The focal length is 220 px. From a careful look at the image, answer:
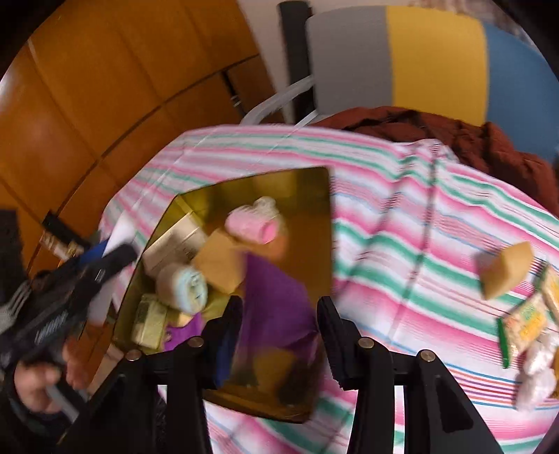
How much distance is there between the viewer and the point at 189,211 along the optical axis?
1.213 feet

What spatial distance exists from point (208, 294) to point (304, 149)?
1.015 feet

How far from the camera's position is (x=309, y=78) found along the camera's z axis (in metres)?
0.78

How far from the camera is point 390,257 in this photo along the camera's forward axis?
0.690 ft

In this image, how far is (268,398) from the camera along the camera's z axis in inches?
6.79

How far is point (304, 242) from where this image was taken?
26.7 centimetres

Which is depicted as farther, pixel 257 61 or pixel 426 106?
pixel 257 61

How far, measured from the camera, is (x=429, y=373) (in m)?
0.05

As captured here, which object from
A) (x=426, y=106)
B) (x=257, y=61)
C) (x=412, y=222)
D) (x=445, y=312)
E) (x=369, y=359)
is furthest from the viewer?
(x=257, y=61)

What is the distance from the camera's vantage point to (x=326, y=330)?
0.09 m

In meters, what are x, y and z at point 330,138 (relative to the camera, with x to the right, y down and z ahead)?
(0.104, -0.212, 0.384)

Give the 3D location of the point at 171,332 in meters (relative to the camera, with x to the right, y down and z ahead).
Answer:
(-0.118, 0.097, 0.202)

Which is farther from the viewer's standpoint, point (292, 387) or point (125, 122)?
point (125, 122)

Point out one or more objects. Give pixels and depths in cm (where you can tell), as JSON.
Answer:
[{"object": "purple pouch", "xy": [276, 307]}, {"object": "yellow sponge", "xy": [506, 268]}, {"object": "tan sponge", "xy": [216, 261], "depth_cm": 24.9}, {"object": "pale blue roll", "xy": [185, 286], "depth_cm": 22.3}, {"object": "gold tin", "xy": [300, 182], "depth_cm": 28.6}, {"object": "pink roll", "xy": [250, 227], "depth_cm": 26.8}]

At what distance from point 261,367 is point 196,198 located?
28.6cm

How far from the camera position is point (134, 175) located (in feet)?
2.53

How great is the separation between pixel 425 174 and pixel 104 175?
41.36 inches

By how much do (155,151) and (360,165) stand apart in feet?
3.00
